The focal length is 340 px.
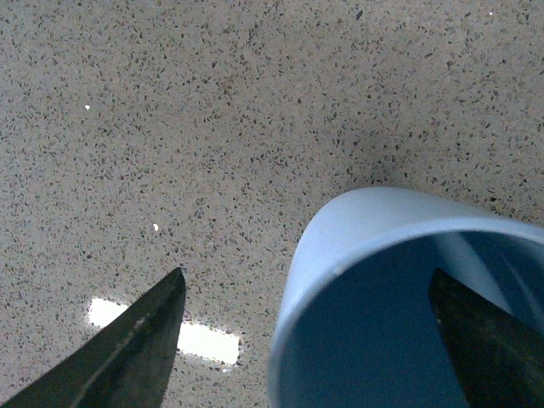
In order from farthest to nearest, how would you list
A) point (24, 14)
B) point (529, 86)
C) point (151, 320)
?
1. point (24, 14)
2. point (529, 86)
3. point (151, 320)

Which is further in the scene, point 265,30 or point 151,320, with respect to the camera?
point 265,30

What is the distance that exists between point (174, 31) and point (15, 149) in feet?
0.413

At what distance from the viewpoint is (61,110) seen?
20.4 cm

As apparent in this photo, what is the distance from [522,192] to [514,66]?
5.9cm

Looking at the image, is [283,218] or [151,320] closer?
[151,320]

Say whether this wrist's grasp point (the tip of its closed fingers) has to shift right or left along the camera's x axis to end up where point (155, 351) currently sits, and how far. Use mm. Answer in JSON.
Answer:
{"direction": "left", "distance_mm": 36}

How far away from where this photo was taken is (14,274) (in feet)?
0.720

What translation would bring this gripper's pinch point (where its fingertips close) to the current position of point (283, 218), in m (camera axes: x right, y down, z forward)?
(-0.003, -0.016, 0.080)

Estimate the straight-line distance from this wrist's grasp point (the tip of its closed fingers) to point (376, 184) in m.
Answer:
0.089

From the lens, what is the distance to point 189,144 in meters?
0.189

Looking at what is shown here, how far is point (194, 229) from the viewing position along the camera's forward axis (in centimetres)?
19.2

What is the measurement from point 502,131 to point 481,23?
0.171 feet

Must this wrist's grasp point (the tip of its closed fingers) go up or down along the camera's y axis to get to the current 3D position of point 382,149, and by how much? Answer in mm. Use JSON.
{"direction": "up", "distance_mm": 51}

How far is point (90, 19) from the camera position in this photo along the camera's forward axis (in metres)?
0.198

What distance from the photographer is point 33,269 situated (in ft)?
0.710

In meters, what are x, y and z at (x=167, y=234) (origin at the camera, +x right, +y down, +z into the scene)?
(-0.060, 0.015, 0.196)

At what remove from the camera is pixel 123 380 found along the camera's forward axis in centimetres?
6.6

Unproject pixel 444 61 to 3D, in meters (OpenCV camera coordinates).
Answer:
(0.084, -0.071, 0.163)

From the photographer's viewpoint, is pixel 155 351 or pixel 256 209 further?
pixel 256 209

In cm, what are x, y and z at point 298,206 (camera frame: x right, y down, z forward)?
(1.4, -0.1, 18.0)

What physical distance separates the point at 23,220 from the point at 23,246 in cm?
1.7

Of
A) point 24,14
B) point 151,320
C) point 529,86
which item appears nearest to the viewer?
point 151,320

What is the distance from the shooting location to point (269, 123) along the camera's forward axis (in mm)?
179

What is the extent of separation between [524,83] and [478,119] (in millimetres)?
25

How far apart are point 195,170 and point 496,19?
16.6 centimetres

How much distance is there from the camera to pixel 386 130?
170 millimetres
